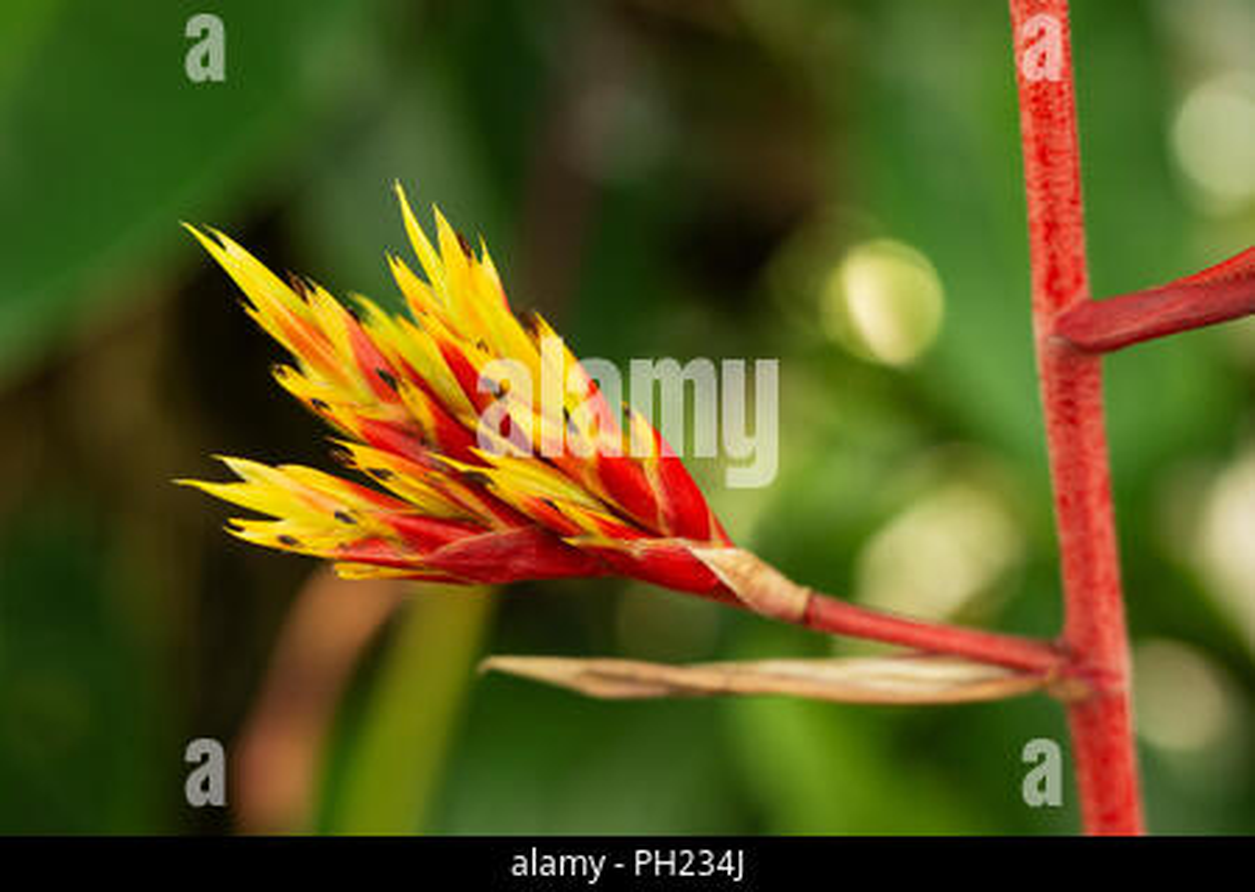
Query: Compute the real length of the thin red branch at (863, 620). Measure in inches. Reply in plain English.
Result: In the real world, the longest dimension of the thin red branch at (863, 620) is about 2.5 inches.
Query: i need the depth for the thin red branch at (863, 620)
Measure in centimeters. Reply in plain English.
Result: From the lens, the thin red branch at (863, 620) is about 36.3 centimeters away.
